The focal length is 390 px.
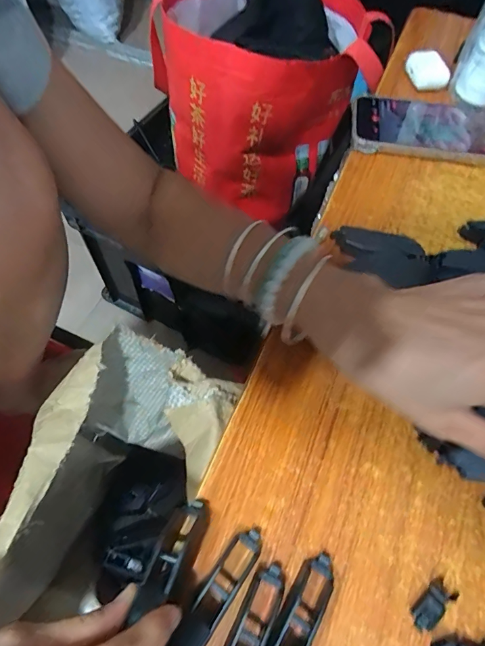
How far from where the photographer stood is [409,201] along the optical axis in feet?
1.186

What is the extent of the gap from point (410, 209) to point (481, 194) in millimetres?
77

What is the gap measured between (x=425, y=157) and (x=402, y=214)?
81 millimetres

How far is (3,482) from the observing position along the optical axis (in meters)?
0.443

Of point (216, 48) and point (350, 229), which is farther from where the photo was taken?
point (216, 48)

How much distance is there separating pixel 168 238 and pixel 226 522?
197 millimetres

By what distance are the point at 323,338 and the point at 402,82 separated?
40.6 cm

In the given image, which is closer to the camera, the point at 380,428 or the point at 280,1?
the point at 380,428

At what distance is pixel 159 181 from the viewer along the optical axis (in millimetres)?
278

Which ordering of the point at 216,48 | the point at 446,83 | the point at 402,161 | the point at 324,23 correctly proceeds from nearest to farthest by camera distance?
the point at 402,161
the point at 446,83
the point at 216,48
the point at 324,23

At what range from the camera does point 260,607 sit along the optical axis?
0.658ft

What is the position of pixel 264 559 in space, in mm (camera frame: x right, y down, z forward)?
(12, 133, 212)

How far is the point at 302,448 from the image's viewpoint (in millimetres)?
246

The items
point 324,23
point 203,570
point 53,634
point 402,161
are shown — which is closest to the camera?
point 53,634

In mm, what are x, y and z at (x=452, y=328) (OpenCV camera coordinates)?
(95, 3, 175)

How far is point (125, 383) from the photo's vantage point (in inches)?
15.50

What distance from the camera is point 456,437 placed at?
7.34 inches

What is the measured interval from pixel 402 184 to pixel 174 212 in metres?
0.220

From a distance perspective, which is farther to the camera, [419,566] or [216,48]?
[216,48]

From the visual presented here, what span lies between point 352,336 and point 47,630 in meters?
0.187

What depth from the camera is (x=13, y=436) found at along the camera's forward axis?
0.466 meters

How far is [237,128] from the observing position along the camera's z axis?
0.561 m

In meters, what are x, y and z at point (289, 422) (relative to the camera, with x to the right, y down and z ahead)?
(0.031, 0.066, 0.254)
